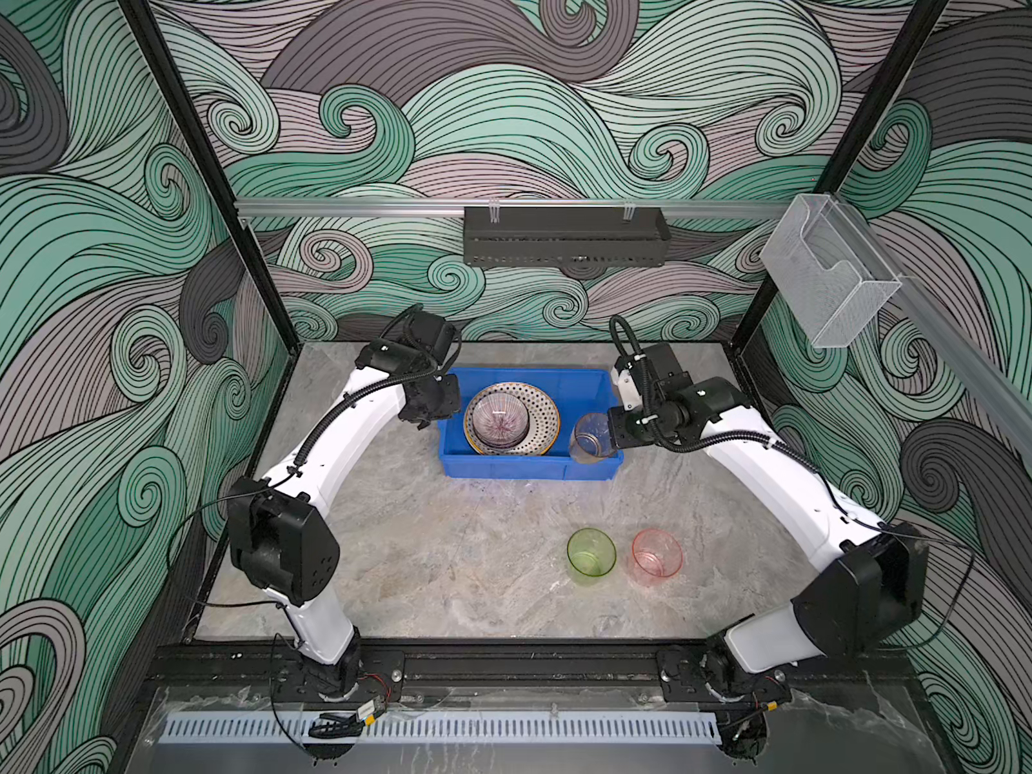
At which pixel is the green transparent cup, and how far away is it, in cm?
(592, 552), 86.9 cm
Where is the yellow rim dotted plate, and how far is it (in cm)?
(544, 413), 103.7 cm
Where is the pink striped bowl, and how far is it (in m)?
(500, 418), 0.988 m
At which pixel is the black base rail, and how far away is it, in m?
(882, 669), 0.756 m
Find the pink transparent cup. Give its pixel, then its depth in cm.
(656, 557), 86.5 cm
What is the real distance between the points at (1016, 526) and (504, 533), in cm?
73.2
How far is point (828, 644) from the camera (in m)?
0.455
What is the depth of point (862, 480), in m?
0.867
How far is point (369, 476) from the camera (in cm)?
99.0
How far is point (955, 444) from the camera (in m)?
0.694
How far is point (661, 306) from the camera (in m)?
1.191
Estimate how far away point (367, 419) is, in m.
0.531
